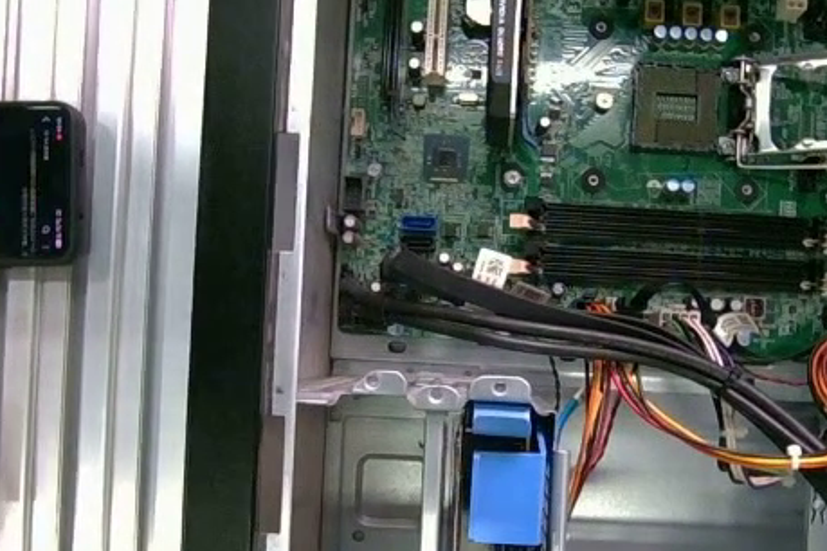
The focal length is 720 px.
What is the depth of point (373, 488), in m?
0.35
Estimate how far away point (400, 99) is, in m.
0.34
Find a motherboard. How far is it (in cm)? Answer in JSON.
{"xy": [613, 107], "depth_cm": 34.3}
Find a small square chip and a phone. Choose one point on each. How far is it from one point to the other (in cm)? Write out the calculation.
Small square chip: at (445, 152), depth ≈ 34.1 cm
Phone: at (0, 162), depth ≈ 34.2 cm
Offset in the image plane ≈ 21.6 cm
Depth offset = 34.2 - 34.1 = 0.1 cm
Straight-line distance = √(offset in the image plane² + depth offset²) = √(21.6² + 0.1²) = 21.6 cm
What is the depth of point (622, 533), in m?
0.36
